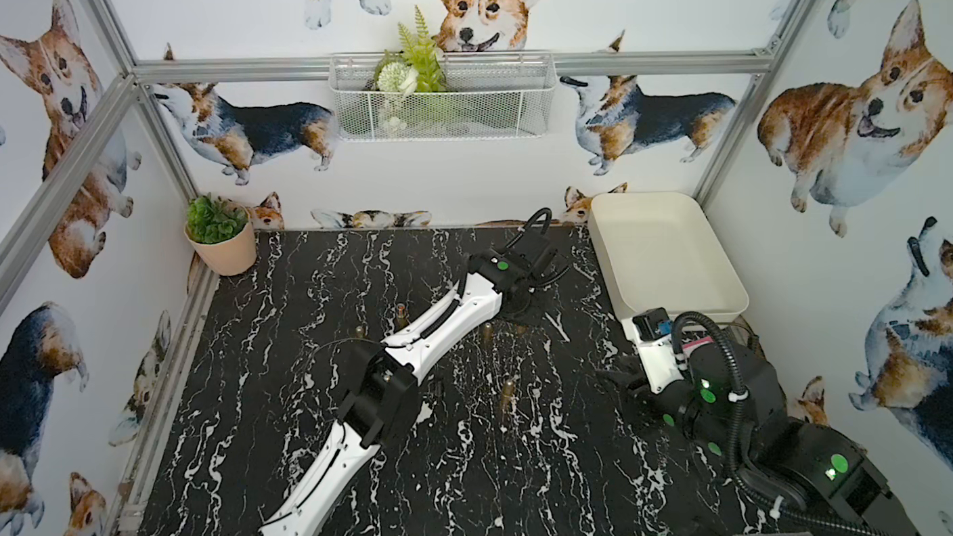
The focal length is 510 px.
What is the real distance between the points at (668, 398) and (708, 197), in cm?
78.9
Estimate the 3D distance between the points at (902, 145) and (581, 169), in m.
0.540
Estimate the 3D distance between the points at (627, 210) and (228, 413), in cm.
97.2
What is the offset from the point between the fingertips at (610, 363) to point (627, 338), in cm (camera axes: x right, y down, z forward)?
-0.9, -4.5, -8.3
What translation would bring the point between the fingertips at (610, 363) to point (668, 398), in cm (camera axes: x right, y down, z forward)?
2.4, 1.9, -11.7
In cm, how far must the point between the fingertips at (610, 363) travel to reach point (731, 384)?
22.0
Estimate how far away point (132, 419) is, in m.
0.948
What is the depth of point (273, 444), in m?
0.903
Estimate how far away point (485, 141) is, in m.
0.934
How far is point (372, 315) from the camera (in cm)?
108.5
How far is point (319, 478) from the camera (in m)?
0.649
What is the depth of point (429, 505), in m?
0.834
